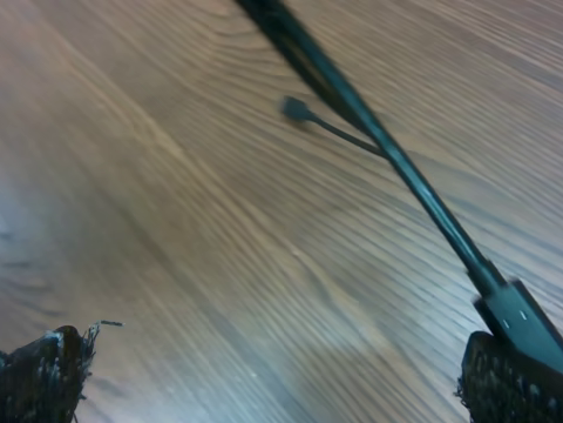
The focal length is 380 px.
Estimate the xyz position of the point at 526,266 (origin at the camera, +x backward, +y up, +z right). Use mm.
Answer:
(-238, -34, 154)

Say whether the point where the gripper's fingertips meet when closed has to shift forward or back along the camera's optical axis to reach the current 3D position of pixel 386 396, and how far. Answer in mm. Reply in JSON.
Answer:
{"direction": "forward", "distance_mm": 142}

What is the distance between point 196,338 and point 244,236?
0.081m

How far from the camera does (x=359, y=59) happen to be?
0.304 meters

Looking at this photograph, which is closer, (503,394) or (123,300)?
(503,394)

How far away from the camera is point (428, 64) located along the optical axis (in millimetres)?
290

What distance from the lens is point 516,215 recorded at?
24.7cm

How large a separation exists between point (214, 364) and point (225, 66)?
9.60 inches

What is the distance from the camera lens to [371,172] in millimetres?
277

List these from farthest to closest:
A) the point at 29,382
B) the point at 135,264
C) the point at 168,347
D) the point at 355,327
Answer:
the point at 135,264, the point at 168,347, the point at 355,327, the point at 29,382

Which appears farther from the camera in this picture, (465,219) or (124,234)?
(124,234)

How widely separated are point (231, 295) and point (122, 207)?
0.124 m

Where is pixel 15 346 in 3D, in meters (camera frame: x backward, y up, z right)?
(-0.307, -0.109, -0.216)

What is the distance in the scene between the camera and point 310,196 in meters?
0.283

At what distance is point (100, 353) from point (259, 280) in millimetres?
136

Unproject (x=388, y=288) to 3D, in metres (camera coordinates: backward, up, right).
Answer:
(-0.253, -0.051, 0.071)

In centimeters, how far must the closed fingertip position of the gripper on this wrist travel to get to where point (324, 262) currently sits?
17.5

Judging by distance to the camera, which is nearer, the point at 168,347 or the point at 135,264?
the point at 168,347

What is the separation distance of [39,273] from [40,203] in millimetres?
63

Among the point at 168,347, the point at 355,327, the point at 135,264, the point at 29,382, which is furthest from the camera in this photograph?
the point at 135,264

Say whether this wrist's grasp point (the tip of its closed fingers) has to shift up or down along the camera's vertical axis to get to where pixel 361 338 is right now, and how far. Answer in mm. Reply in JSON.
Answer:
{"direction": "down", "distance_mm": 49}

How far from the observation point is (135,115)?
34.1 centimetres

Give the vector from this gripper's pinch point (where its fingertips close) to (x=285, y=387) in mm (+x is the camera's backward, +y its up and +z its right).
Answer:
(-157, -82, 3)

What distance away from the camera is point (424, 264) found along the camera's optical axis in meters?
0.252

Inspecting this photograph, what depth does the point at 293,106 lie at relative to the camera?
30.6 centimetres

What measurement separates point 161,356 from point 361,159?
20.6cm

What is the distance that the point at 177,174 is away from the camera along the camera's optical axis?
0.314 m
